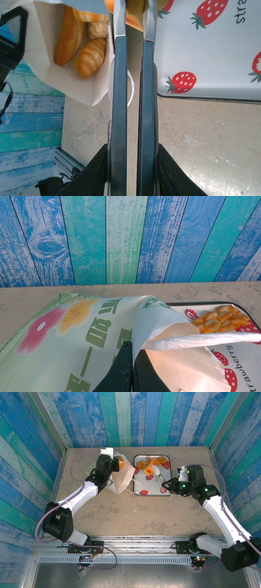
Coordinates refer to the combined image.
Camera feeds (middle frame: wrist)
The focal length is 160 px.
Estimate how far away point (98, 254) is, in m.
0.43
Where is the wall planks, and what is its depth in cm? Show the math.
Pixel: (122, 236)
Edge pixels: (106, 240), (141, 240)
Apparent size = 141 - 106 = 35 px
Actual size ≈ 9.2 cm
Depth = focal length * actual size / apparent size = 160 * 9.2 / 35 = 42.1 cm
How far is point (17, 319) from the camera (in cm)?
37.0
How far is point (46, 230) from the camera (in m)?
0.37
